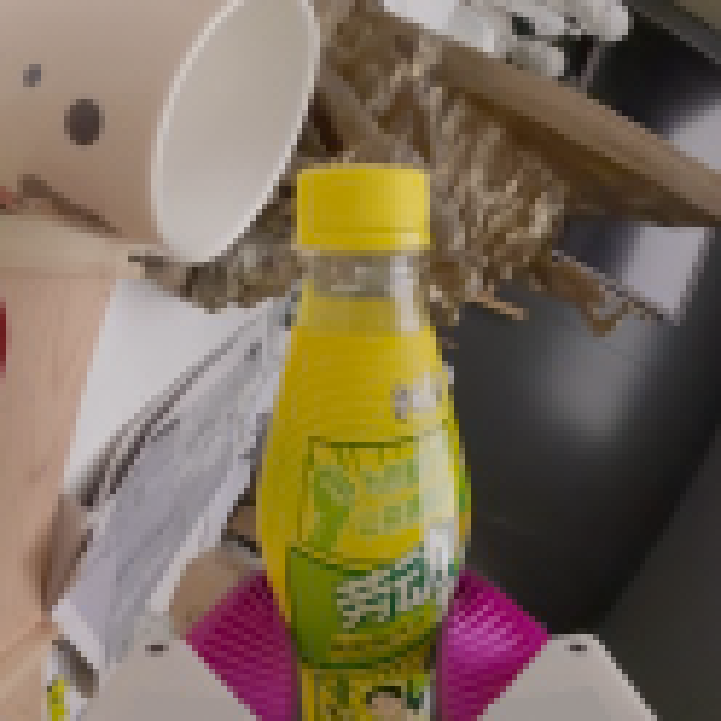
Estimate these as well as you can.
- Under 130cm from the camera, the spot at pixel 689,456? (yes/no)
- No.
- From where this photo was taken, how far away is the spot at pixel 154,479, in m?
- 0.418m or so.
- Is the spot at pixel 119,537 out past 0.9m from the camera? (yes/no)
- No.
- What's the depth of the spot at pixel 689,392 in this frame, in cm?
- 227.8cm, roughly.
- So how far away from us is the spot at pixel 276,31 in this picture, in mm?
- Somewhere near 129mm.
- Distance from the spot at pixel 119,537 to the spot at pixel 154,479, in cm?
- About 6.4cm apart.
